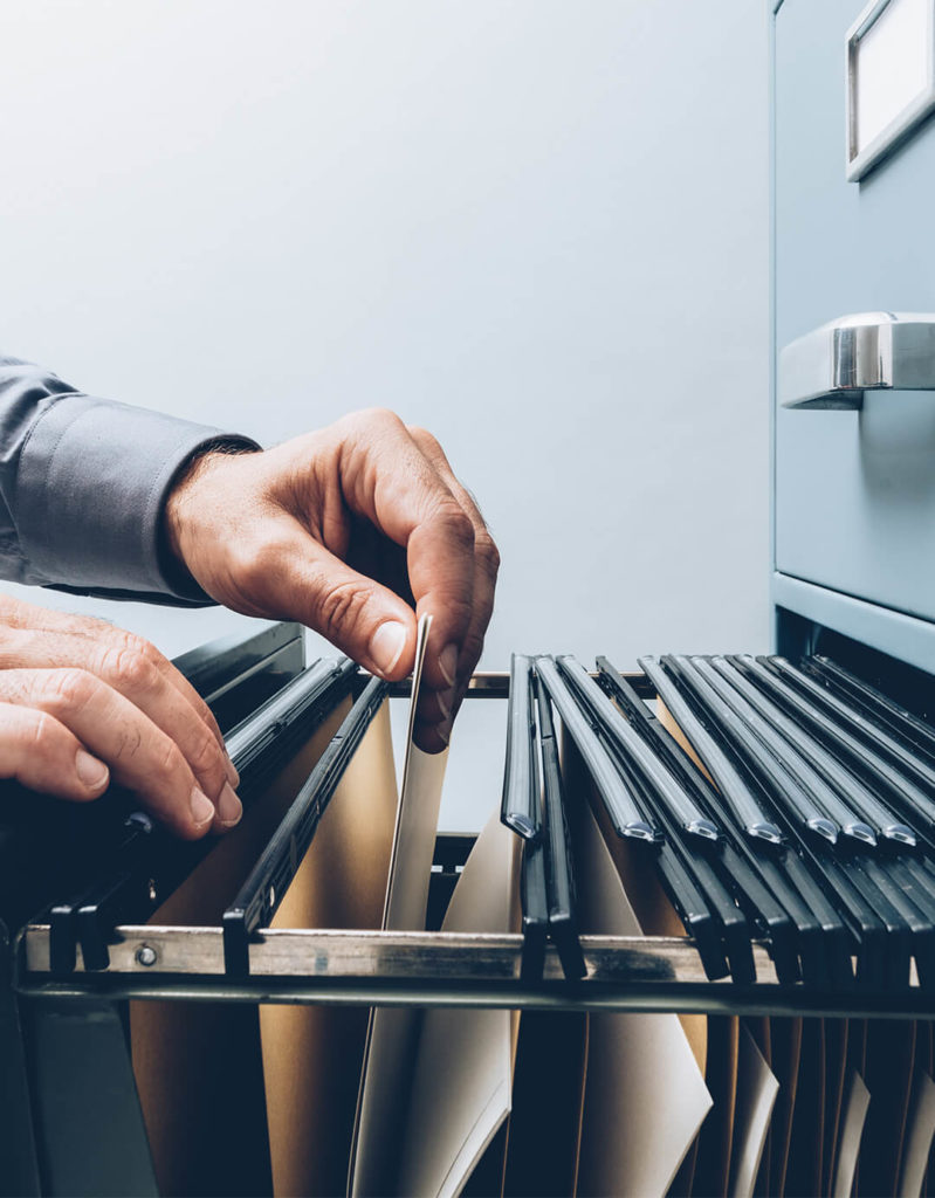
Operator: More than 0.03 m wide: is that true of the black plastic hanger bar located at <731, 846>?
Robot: no
